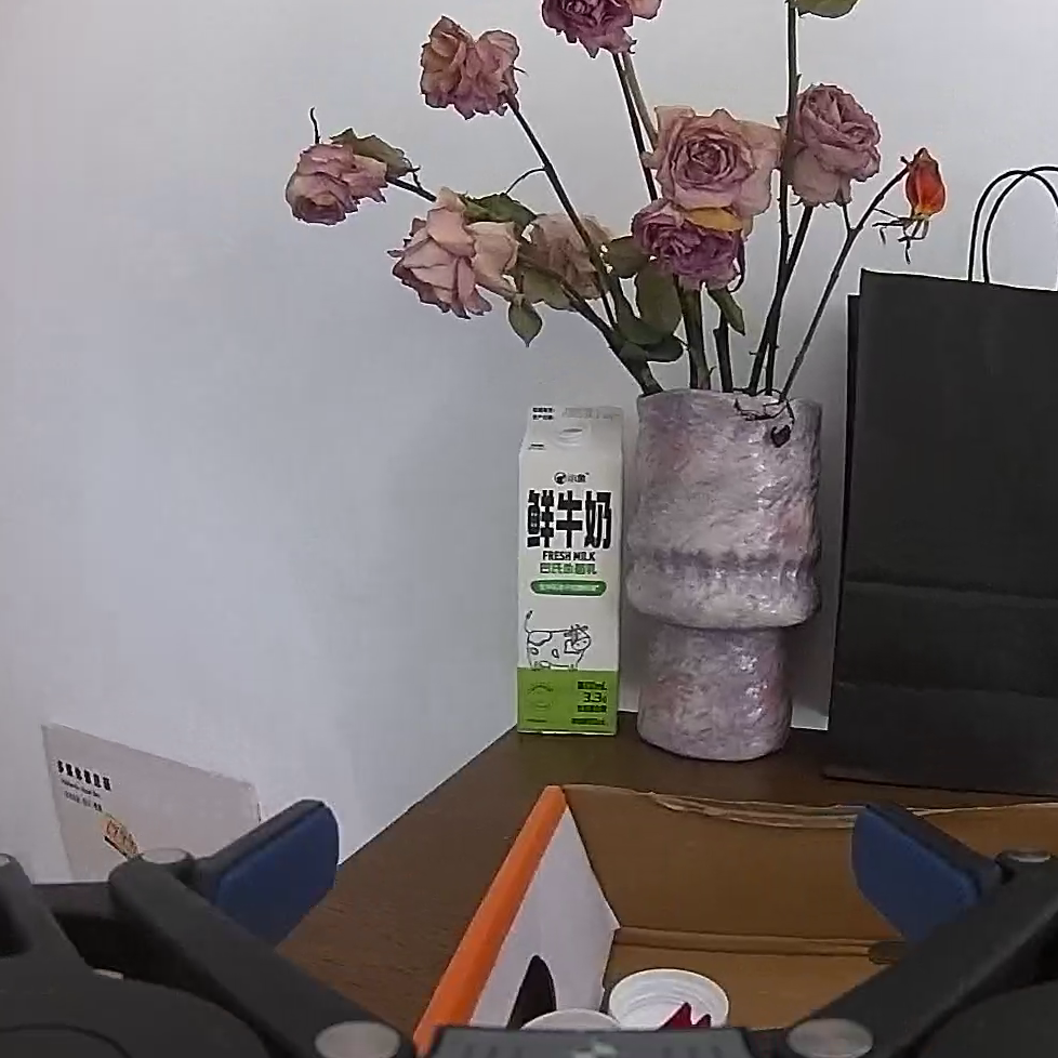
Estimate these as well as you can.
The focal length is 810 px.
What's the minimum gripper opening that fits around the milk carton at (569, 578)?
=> 7.0 centimetres
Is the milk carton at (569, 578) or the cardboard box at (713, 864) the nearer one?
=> the cardboard box
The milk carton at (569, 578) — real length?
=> 23.3 centimetres
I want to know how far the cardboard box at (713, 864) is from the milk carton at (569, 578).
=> 28.5 centimetres
